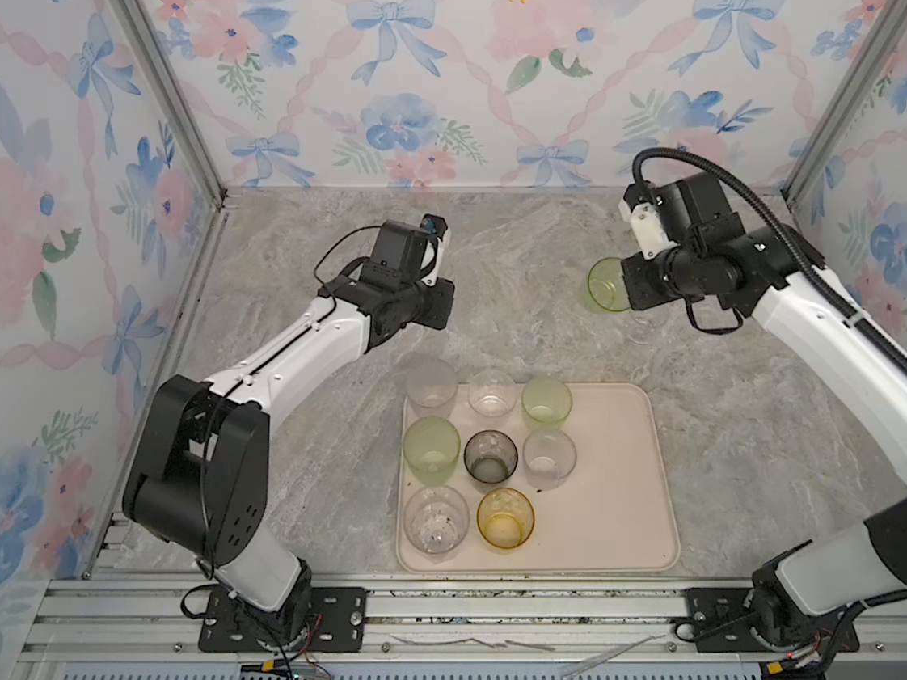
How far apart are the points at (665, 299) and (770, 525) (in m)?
0.39
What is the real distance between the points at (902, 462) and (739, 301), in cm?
17.2
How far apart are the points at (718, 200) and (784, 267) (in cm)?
9.7
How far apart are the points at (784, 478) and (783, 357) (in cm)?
20.9
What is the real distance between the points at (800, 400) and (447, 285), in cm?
60.5
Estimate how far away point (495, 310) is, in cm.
106.7
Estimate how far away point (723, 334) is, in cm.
64.2
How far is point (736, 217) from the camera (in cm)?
60.8
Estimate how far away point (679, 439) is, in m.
0.92
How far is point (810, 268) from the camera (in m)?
0.52
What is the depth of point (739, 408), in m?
0.95
